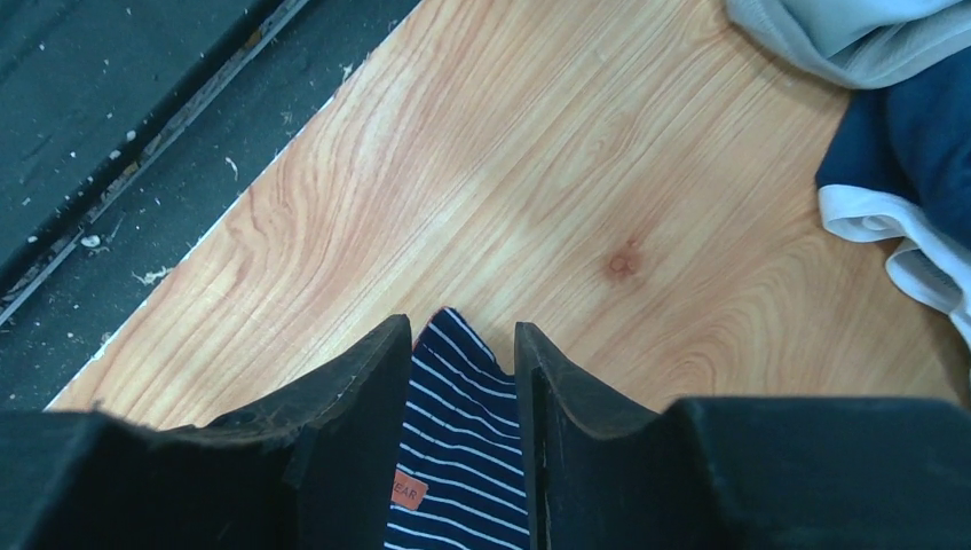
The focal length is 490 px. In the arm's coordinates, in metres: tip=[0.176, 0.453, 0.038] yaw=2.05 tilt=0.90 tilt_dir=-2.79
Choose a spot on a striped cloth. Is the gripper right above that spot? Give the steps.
Striped cloth: at (459, 455)
Spot straight below the gripper: (455, 326)
Error right in the image ≈ 0.002 m
Error up in the image ≈ -0.045 m
Image right, in the arm's axes = (cos(yaw), sin(yaw)) = (cos(2.05), sin(2.05)) = (-0.461, 0.887)
Image up, in the arm's axes = (-sin(yaw), cos(yaw)) = (-0.887, -0.461)
Move = error right × image right + error up × image up = 0.002 × (-0.461, 0.887) + (-0.045) × (-0.887, -0.461) = (0.039, 0.023) m
New position = tip + move = (0.176, 0.453) + (0.039, 0.023) = (0.215, 0.476) m
Distance to move = √(0.039² + 0.023²) = 0.045 m
Lined up (within 0.02 m)? 0.045 ≥ 0.02, so no
